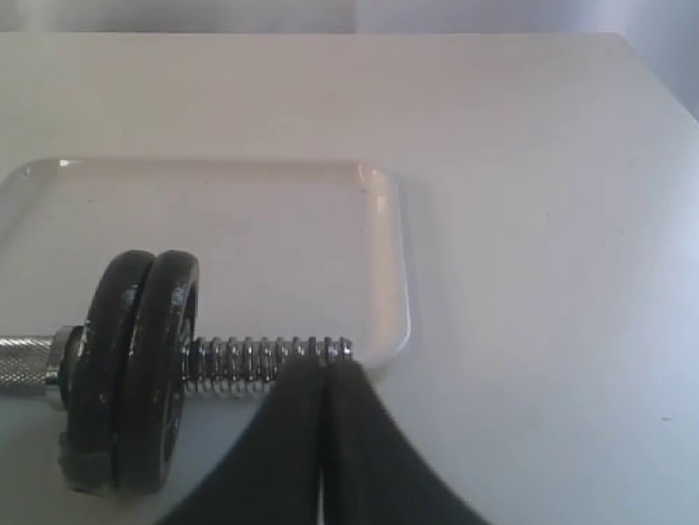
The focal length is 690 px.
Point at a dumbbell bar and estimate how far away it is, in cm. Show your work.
Pixel: (120, 371)
Endpoints: (91, 304), (154, 490)
Size in pixels = √((154 − 91)² + (490 − 304)²) = 196 px
Real size ≈ 6.0 cm
Depth = focal length × real size ÷ size in pixels = 690 × 6.0 ÷ 196 = 21.1 cm
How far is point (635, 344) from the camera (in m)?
0.294
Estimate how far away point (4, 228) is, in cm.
38.1
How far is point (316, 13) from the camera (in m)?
0.644
